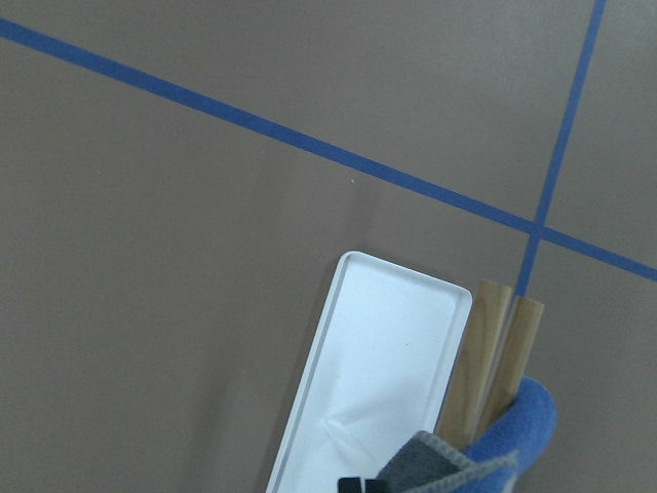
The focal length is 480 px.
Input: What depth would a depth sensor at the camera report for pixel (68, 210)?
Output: The distance between the camera and pixel (68, 210) comes out to 276 millimeters.
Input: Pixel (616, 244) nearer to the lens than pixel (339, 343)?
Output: no
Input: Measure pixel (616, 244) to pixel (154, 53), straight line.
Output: The real-world distance between pixel (616, 244) and pixel (154, 53) is approximately 361 millimeters.
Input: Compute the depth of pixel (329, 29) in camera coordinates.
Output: The estimated depth of pixel (329, 29) from the camera is 309 millimeters.
